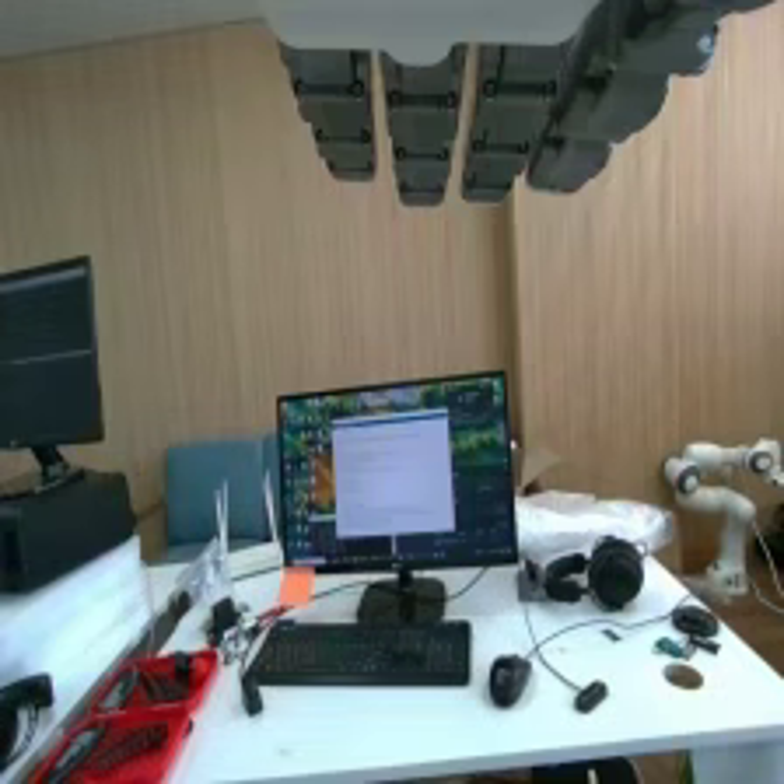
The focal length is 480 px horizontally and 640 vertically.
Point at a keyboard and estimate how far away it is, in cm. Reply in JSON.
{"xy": [292, 656], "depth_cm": 96.6}
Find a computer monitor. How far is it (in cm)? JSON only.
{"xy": [404, 477], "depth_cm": 108.8}
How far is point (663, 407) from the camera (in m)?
2.592
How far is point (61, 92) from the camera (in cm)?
264.5
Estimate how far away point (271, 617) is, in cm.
112.7
